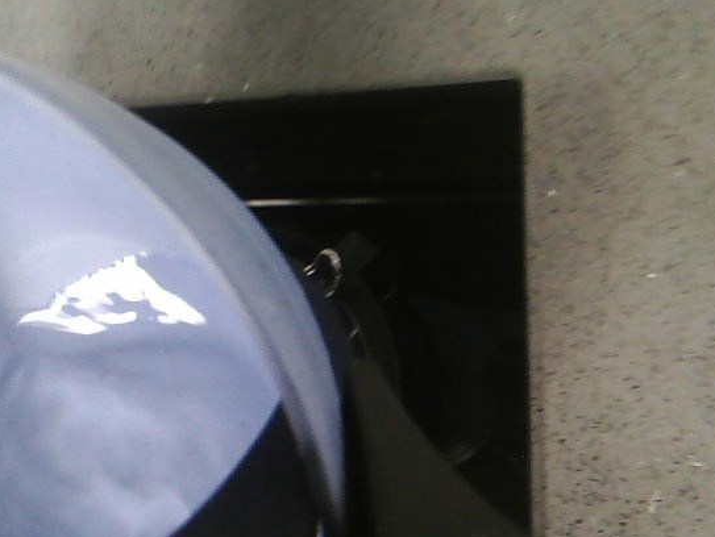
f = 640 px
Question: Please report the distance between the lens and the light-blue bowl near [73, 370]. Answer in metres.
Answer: 0.141 meters

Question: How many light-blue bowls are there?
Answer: Just one

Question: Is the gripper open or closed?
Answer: The gripper is closed on the bowl's rim.

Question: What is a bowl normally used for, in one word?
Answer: Food

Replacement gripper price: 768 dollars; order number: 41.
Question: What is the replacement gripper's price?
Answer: 768 dollars

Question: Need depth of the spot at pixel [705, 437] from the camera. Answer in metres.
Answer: 0.287 meters

